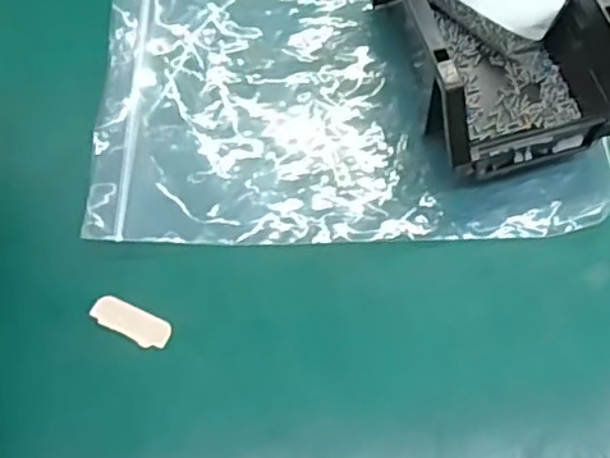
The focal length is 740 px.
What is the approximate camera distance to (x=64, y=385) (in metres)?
0.366

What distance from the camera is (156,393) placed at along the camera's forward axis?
1.195ft

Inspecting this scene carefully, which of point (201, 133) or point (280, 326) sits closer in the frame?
point (280, 326)

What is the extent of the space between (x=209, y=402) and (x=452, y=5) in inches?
10.13

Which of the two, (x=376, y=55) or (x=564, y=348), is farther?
(x=376, y=55)

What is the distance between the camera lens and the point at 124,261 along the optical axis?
0.385m

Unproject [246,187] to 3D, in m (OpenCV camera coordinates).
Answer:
(-0.032, -0.023, 0.401)

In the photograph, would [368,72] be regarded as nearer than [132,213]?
No

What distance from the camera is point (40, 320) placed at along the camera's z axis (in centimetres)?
37.5

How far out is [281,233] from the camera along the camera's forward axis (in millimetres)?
390

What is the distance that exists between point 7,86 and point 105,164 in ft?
0.286

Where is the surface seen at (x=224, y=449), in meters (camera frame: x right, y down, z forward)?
(-0.037, 0.103, 0.352)

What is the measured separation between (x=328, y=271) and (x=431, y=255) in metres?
0.054

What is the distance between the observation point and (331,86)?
426 millimetres

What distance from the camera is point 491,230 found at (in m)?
0.382

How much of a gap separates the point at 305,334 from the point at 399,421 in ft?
0.202

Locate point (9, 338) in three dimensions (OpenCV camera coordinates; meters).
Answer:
(-0.145, 0.053, 0.373)

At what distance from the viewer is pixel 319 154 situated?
409 millimetres

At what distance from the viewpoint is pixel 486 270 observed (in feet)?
1.225

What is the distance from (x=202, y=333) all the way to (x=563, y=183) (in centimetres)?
20.7

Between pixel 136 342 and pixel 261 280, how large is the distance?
6.8cm
